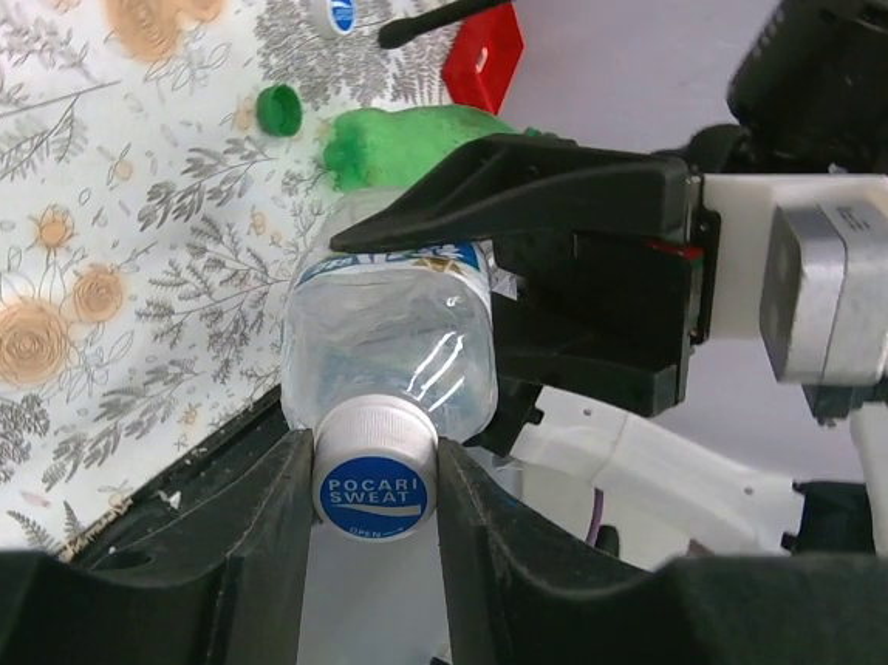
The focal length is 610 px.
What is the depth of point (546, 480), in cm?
92.5
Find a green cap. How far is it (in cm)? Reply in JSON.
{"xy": [277, 107], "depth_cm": 37.8}
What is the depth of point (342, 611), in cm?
58.1
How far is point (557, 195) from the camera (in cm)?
20.0
